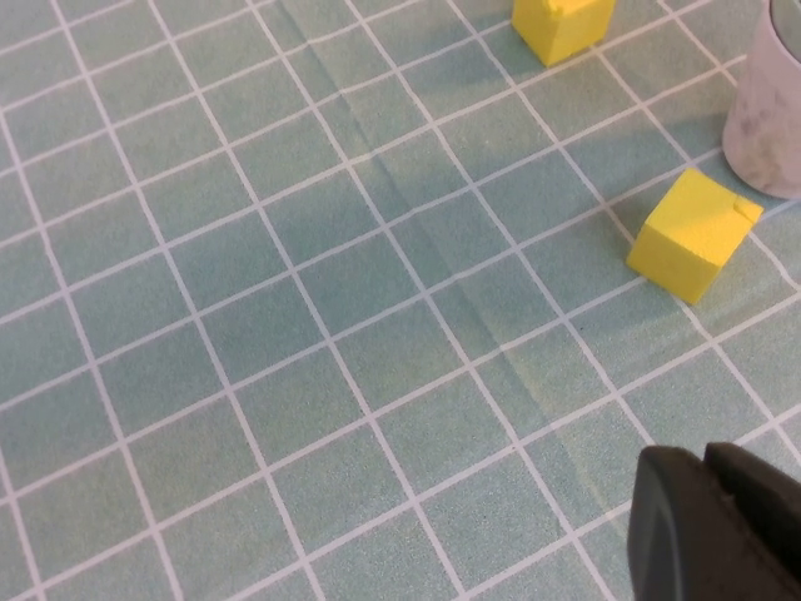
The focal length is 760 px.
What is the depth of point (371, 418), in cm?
31.6
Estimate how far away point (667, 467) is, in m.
0.10
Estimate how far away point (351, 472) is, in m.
0.31
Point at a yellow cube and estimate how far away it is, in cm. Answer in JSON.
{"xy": [698, 224], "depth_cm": 31.1}
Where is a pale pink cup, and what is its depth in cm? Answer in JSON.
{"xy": [764, 124], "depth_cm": 31.8}
